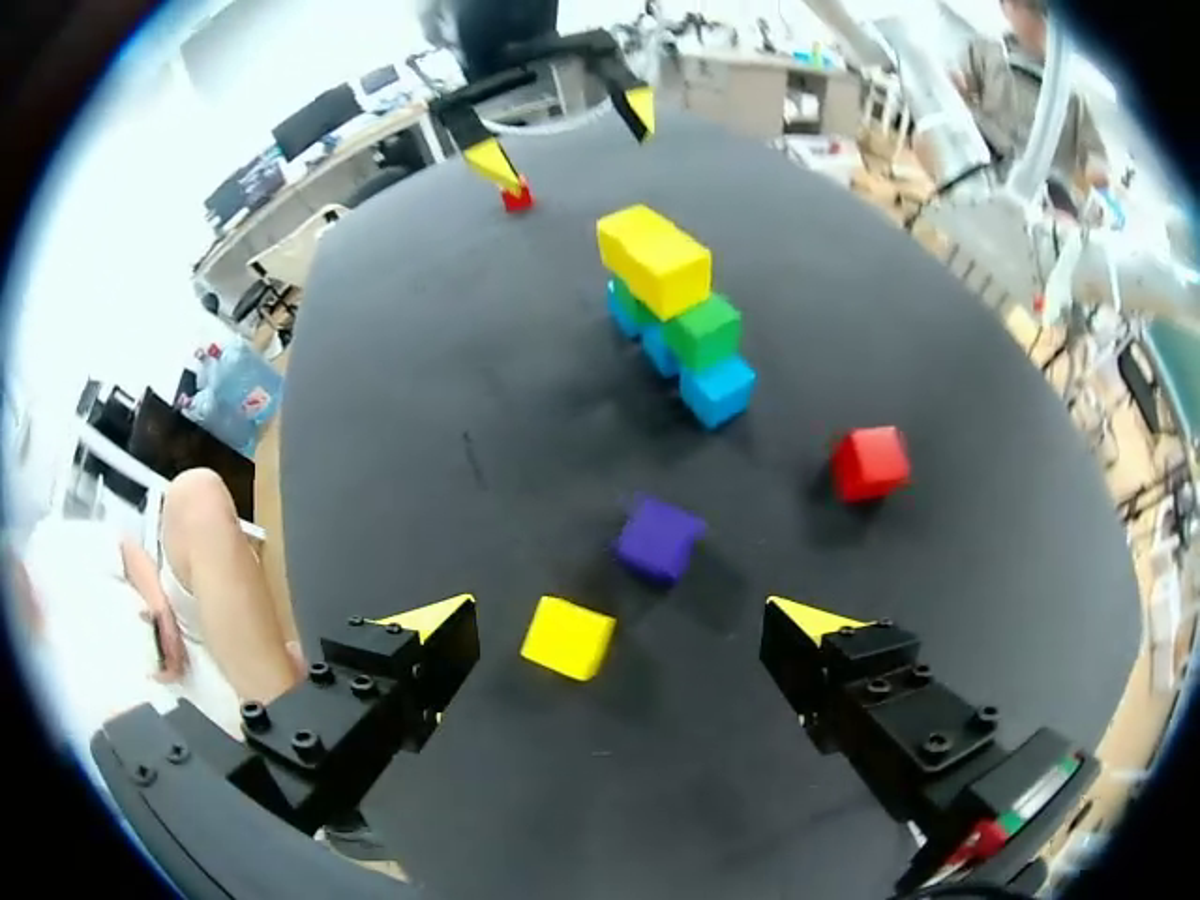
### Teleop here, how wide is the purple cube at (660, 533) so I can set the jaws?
Roughly 3.1 cm.

